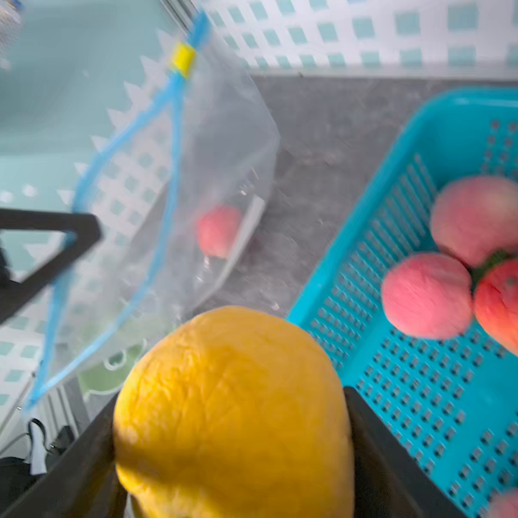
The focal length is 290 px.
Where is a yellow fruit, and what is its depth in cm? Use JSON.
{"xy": [233, 443], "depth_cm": 6.3}
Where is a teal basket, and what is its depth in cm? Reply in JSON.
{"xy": [469, 407], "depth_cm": 23.9}
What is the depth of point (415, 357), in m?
0.273
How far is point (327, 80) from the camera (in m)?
0.471
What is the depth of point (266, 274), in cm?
40.5
